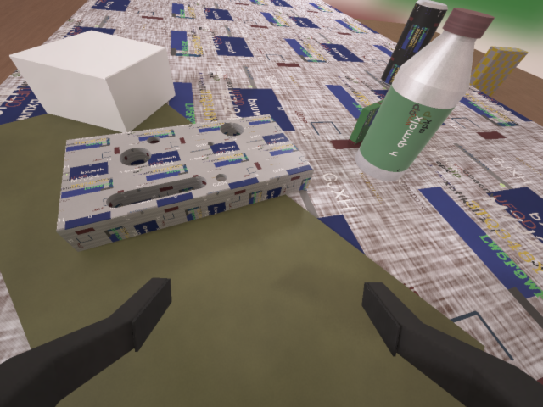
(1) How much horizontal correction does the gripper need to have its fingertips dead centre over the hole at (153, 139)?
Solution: Around 18.7cm.
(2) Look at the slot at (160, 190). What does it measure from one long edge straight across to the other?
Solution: Around 1.5cm.
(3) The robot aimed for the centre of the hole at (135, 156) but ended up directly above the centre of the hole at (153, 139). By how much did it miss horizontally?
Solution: Around 2.8cm.
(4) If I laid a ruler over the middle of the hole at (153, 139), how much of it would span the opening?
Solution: Around 1.2cm.
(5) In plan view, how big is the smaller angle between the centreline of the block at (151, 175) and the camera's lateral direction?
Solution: Around 25°.
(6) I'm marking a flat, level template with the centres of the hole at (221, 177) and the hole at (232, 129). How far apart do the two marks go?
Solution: Around 7.8cm.
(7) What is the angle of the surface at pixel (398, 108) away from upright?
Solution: Around 0°.
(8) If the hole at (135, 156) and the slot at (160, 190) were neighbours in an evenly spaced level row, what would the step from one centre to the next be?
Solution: Around 5.1cm.
